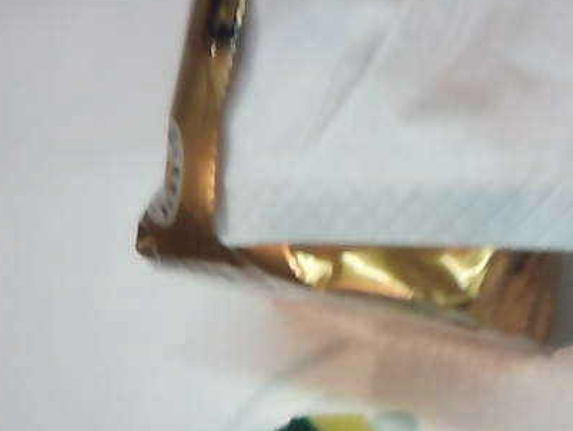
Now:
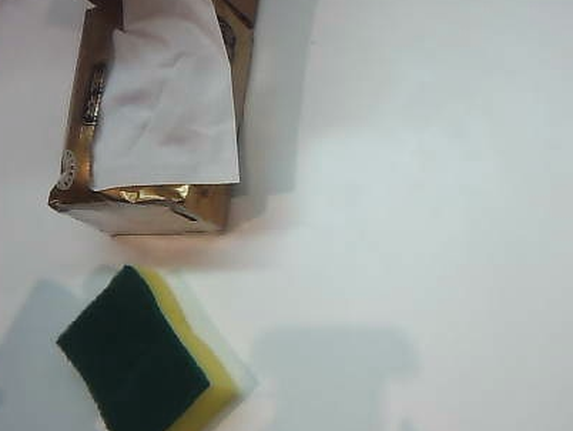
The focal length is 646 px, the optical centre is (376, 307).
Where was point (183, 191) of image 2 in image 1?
[471, 276]
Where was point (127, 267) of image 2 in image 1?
[301, 423]
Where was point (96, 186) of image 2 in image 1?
[229, 230]
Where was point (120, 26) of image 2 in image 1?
out of view
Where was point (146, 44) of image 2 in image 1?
out of view
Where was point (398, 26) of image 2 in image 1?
out of view
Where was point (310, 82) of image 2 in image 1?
out of view
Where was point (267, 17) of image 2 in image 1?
out of view
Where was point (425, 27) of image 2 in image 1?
out of view
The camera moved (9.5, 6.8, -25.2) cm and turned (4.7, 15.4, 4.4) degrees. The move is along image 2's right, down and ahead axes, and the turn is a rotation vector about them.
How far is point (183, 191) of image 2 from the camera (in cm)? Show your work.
Same point in image 1: (471, 276)
Lens distortion: small
Without the rotation = (471, 276) rotated by (-4.7, -15.4, -4.4) degrees = (296, 329)
Shift in y = 329 − 191 = 138 px
Pixels from centre = 329 − 307 = 22 px
Depth = (focal length × move down − pixels from centre × move ahead) ÷ shift = (646 × 6.8 − 22 × (-25.2)) ÷ 138 = (4392.8 − (-554.4)) ÷ 138 = 4947.2 ÷ 138 = 35.8 cm
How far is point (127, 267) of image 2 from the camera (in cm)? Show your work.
Same point in image 1: (301, 423)
Lens distortion: small
Without the rotation = (301, 423) rotated by (-4.7, -15.4, -4.4) degrees = (124, 502)
Shift in y = 502 − 267 = 235 px
Pixels from centre = 502 − 307 = 195 px
Depth = (focal length × move down − pixels from centre × move ahead) ÷ shift = (646 × 6.8 − 195 × (-25.2)) ÷ 235 = (4392.8 − (-4914)) ÷ 235 = 9306.8 ÷ 235 = 39.6 cm
